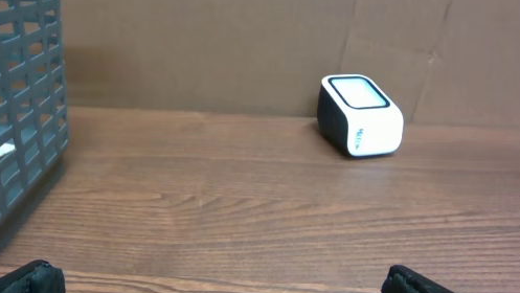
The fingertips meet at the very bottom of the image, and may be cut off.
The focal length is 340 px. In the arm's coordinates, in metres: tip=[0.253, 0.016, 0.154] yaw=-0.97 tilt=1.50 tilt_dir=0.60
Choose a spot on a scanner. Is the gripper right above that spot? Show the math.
Scanner: pixel (359, 116)
Going straight down, the gripper lands: below the image
Error right in the image ≈ 0.198 m
Error up in the image ≈ 0.369 m
Image right, in the arm's axes = (cos(yaw), sin(yaw)) = (cos(-0.97), sin(-0.97)) = (0.565, -0.825)
Image up, in the arm's axes = (-sin(yaw), cos(yaw)) = (0.825, 0.565)
Move = error right × image right + error up × image up = 0.198 × (0.565, -0.825) + 0.369 × (0.825, 0.565) = (0.416, 0.045) m
Goal = tip + move = (0.253, 0.016) + (0.416, 0.045) = (0.669, 0.061) m
Length of the move = √(0.416² + 0.045²) = 0.418 m
Lined up (within 0.02 m)? 0.418 ≥ 0.02, so no
